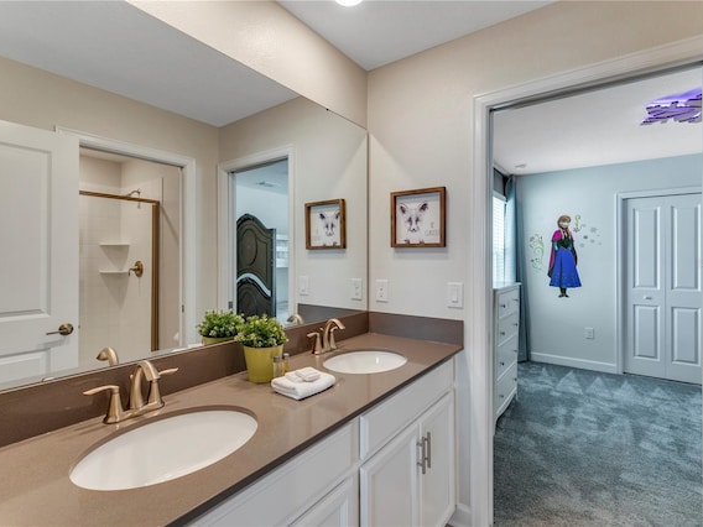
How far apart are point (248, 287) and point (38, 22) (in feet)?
3.32

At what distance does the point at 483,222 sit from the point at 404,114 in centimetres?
74

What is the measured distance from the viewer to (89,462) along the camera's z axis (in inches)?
32.4

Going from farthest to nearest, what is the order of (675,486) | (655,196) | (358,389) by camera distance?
(655,196) > (675,486) > (358,389)

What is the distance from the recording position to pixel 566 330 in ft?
14.7

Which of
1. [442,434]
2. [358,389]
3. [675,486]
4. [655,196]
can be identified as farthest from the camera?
[655,196]

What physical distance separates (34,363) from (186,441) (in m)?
0.44

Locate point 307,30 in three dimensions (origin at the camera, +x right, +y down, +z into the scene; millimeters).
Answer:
(-208, -1096, 1700)

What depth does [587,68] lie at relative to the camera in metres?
1.47

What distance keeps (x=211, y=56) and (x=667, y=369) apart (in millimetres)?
5049

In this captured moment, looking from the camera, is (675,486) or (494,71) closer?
(494,71)

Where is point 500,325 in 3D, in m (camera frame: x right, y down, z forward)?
(1.18, 0.49, 2.89)

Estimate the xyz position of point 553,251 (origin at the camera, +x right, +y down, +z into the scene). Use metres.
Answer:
(2.47, -0.14, 4.47)

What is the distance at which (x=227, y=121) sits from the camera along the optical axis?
1417mm

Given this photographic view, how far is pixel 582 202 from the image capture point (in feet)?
14.1

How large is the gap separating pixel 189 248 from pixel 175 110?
483mm

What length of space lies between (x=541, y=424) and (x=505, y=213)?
2584 millimetres

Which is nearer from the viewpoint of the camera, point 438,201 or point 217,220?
point 217,220

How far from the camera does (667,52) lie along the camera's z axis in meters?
1.32

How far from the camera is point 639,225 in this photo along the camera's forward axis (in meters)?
4.04

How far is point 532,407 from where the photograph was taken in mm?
3189

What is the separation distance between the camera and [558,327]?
14.8ft

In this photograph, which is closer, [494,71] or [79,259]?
[79,259]
